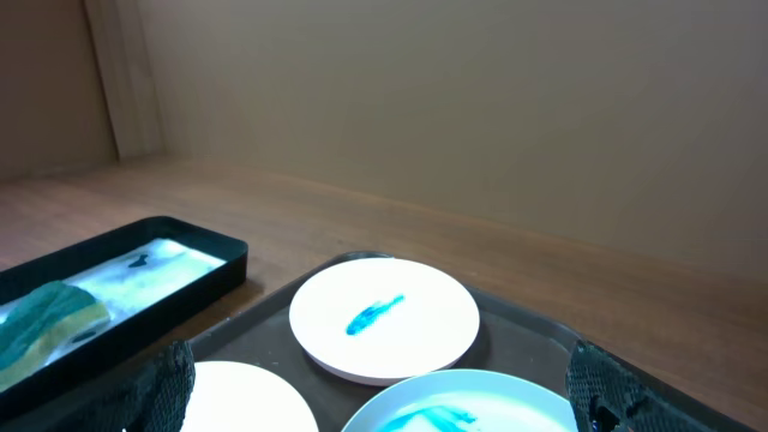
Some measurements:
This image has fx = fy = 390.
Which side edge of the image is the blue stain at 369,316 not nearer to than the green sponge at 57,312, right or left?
left

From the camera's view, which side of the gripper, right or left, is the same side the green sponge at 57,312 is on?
left

